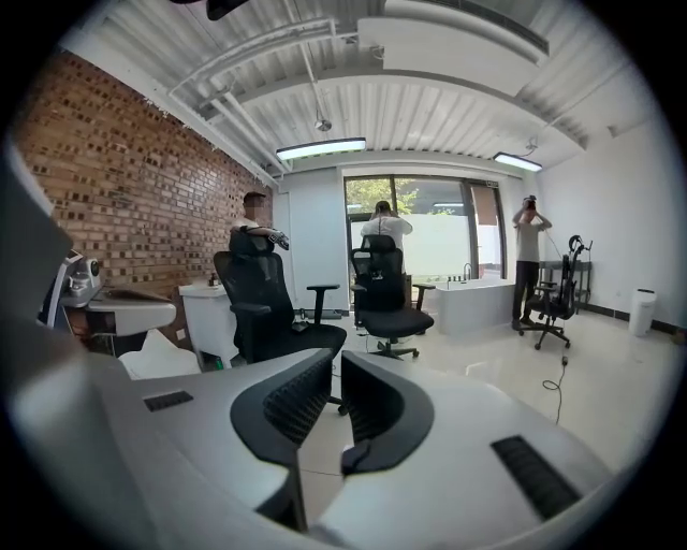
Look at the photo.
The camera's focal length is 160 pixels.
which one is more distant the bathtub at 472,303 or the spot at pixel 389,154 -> The spot at pixel 389,154
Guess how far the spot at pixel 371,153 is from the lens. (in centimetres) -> Approximately 251.2cm
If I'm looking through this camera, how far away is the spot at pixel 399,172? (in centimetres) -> Approximately 277.6cm
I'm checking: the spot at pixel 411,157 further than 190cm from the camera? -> Yep
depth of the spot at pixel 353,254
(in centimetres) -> Approximately 151.4cm
